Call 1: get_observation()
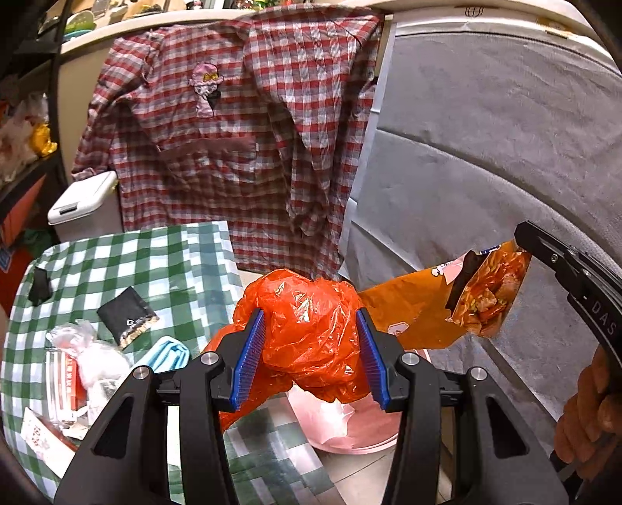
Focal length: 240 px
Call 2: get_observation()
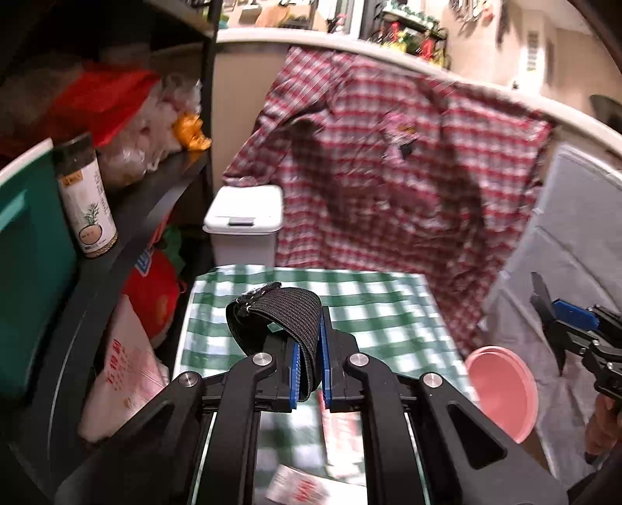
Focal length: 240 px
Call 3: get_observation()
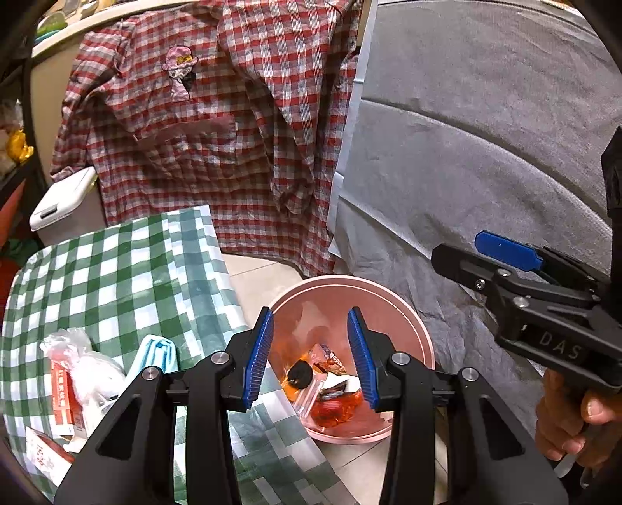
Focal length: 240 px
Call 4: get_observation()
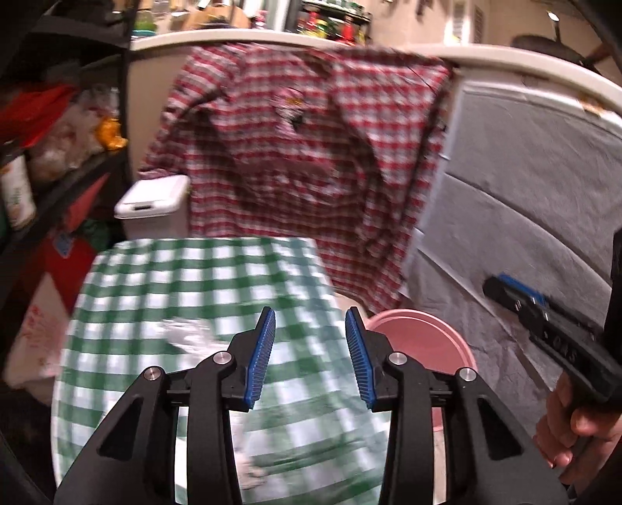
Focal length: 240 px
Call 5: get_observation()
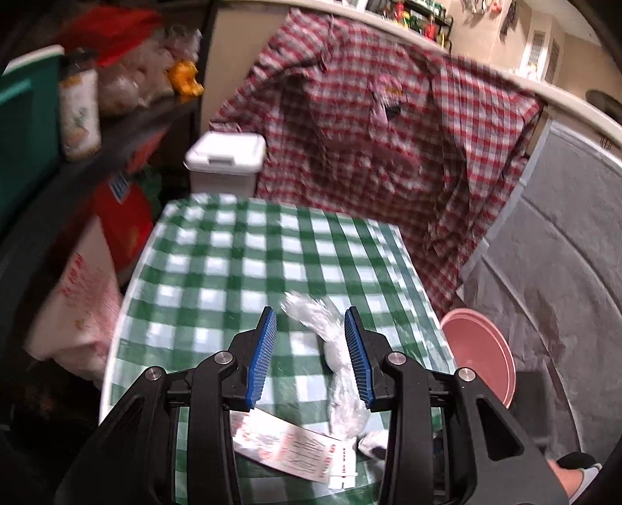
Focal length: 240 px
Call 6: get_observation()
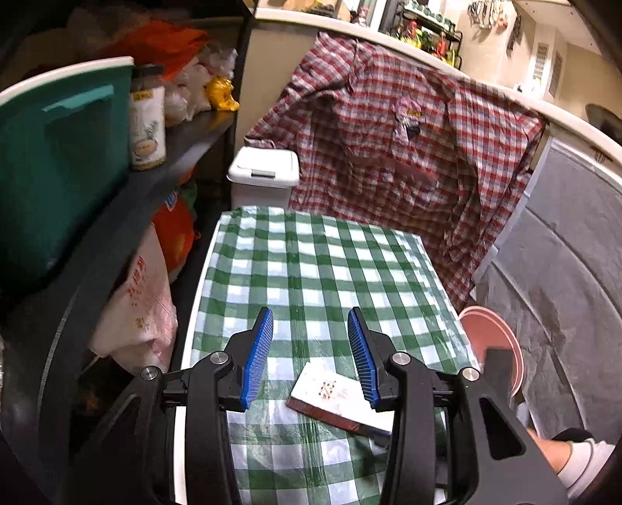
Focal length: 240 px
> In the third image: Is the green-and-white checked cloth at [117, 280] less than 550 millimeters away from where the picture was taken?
Yes.
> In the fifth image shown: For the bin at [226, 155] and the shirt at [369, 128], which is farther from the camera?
the shirt
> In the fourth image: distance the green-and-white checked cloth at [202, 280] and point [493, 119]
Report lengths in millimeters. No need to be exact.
Best guess: 614 millimeters.
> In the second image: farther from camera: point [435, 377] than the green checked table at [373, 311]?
No.
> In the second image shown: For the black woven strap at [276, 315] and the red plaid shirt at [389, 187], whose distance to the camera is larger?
I'd go with the red plaid shirt.
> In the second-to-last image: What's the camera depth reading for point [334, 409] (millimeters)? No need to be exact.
210 millimeters.
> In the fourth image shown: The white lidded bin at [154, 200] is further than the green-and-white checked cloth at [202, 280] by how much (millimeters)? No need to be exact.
Roughly 135 millimeters farther from the camera.
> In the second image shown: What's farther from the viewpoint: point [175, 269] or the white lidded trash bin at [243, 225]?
Point [175, 269] is the farther one.
